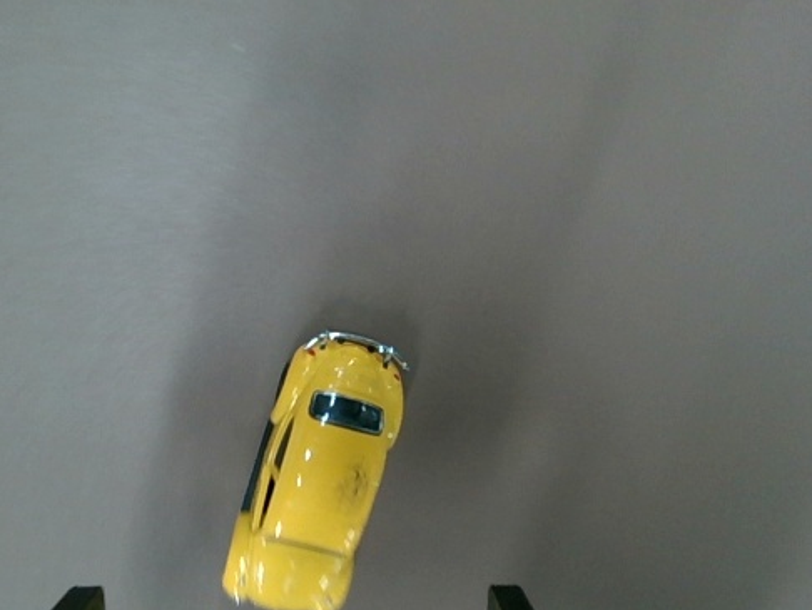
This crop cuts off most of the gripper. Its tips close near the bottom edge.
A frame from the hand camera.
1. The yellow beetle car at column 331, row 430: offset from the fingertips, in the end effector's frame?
0.3 in right, 1.3 in up, 2.1 in forward
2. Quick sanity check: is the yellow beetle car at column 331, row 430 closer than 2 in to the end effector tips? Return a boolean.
false
